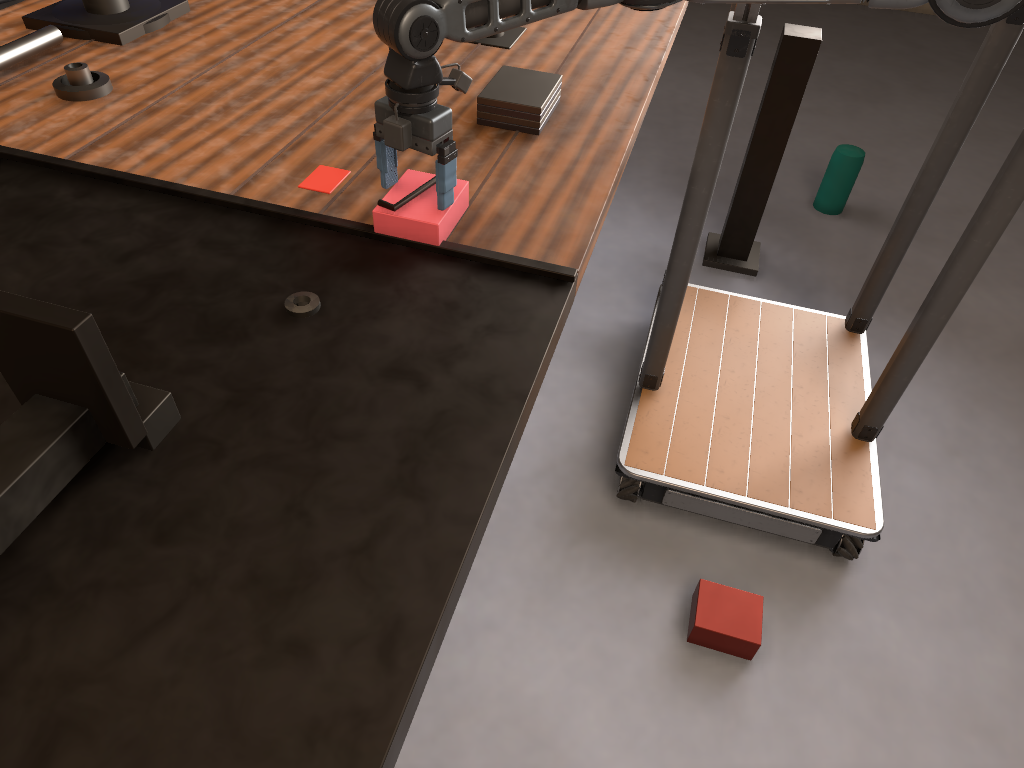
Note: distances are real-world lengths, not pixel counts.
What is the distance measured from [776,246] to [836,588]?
1.344m

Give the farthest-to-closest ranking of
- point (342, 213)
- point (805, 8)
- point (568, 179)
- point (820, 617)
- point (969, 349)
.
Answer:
point (805, 8) > point (969, 349) > point (820, 617) > point (568, 179) > point (342, 213)

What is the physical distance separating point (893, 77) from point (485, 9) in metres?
3.606

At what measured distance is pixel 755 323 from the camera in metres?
1.960

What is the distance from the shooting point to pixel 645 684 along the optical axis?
137.9 centimetres

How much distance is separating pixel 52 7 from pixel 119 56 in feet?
0.926

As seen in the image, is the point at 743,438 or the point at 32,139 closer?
the point at 32,139

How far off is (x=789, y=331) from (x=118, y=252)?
161.7 centimetres

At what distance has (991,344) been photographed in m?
2.170

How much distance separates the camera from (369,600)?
2.084ft

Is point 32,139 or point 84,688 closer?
point 84,688

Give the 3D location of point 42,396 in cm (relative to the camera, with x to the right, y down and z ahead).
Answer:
(-44.5, 1.2, 67.4)

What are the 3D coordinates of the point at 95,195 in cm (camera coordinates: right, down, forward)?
(-63.3, -28.6, 108.1)

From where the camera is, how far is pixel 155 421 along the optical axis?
2.409ft

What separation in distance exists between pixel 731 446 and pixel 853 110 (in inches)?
98.22

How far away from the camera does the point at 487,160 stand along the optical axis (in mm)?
1216

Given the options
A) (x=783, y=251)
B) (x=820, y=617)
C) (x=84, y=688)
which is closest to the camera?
(x=84, y=688)

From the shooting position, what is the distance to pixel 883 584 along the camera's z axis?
156.1 centimetres

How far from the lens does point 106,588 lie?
2.069 ft

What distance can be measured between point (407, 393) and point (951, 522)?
1487 mm

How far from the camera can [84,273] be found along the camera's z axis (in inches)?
37.22

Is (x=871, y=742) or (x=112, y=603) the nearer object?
(x=112, y=603)

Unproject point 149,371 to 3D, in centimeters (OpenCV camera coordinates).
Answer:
(-41.9, -1.4, 82.3)
